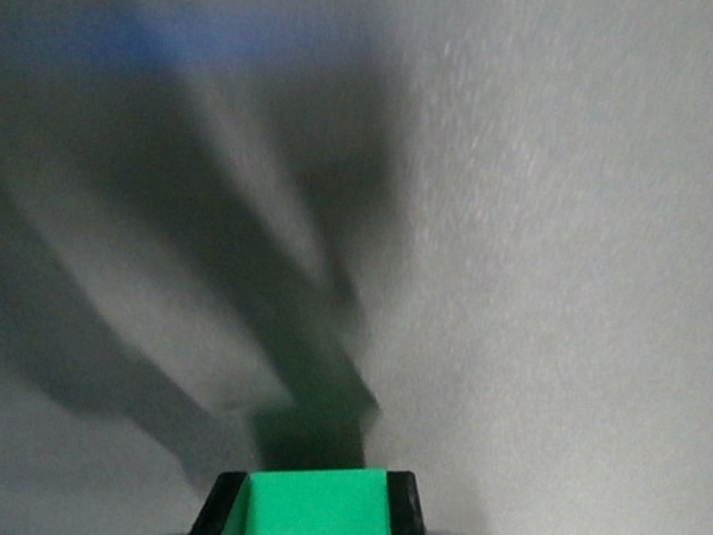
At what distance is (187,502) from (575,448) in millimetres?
117

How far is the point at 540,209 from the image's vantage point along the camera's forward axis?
0.130 m

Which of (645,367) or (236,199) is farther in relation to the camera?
(645,367)

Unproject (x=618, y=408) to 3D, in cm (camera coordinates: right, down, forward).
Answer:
(7.6, 4.1, 17.7)

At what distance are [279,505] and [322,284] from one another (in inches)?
2.12

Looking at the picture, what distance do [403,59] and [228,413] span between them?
0.095 m

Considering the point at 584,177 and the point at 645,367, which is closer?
the point at 584,177

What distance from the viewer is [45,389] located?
5.47 inches

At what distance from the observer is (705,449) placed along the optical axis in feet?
0.652

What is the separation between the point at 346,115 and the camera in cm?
11.1

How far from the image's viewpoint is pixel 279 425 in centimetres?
15.9

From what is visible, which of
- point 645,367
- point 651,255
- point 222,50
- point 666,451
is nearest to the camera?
point 222,50

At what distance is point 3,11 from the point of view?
9.3 cm

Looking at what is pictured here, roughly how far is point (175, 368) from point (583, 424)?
117 millimetres

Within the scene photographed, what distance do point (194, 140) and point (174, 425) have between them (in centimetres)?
7.8

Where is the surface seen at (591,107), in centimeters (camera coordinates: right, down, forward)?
(4.4, -3.0, 11.8)

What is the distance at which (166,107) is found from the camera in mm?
105

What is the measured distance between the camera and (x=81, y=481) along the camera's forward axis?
0.161 meters

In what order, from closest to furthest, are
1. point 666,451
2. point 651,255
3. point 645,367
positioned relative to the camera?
point 651,255 → point 645,367 → point 666,451

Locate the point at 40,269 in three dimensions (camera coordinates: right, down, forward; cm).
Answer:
(-6.2, 0.1, 12.0)

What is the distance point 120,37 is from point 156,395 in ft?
0.272

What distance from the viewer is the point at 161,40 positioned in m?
0.099
